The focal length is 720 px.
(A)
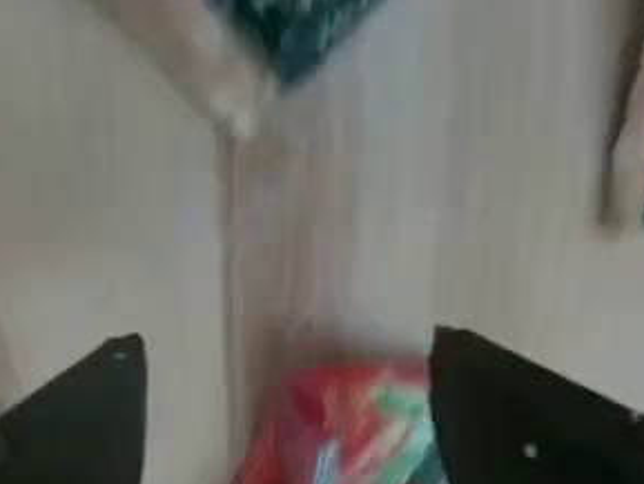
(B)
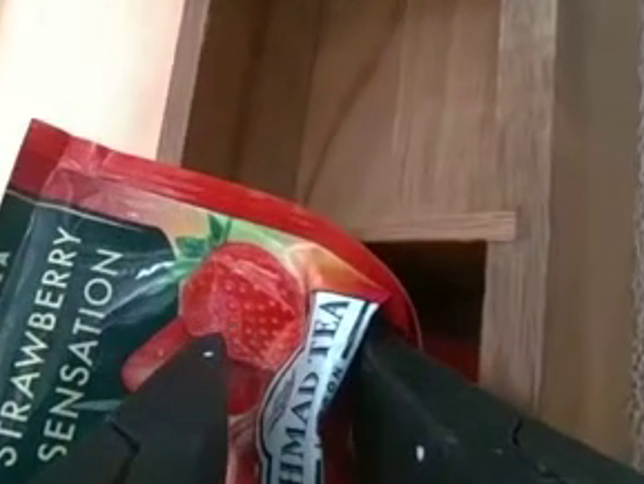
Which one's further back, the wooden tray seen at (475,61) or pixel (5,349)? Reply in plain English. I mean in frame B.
The wooden tray seen at (475,61), I'd say.
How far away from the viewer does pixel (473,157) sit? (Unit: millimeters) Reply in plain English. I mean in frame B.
About 154 millimeters.
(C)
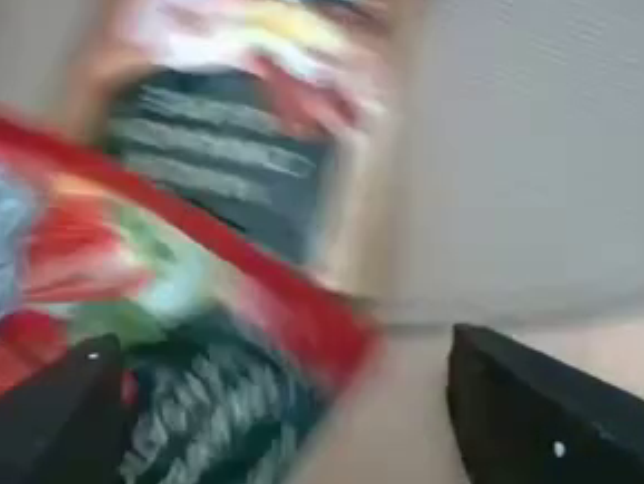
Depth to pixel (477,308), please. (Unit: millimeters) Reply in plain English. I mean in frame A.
Approximately 167 millimeters.
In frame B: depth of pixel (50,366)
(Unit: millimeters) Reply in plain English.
Estimated at 100 millimeters.
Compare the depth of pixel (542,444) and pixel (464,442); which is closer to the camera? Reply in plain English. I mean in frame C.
Pixel (542,444) is nearer the lens.
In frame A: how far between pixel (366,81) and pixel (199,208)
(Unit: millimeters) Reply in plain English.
It's about 38 millimeters.
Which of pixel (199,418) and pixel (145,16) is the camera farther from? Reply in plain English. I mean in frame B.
The more distant is pixel (145,16).
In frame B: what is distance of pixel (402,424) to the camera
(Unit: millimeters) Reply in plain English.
Looks like 84 millimeters.
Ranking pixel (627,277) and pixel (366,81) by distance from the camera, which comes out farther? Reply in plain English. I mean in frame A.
That's pixel (627,277).
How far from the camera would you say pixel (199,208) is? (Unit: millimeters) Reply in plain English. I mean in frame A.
Its depth is about 129 millimeters.
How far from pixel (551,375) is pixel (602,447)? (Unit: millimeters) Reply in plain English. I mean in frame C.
roughly 15 millimeters
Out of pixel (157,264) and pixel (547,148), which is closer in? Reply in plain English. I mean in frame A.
Should be pixel (157,264).
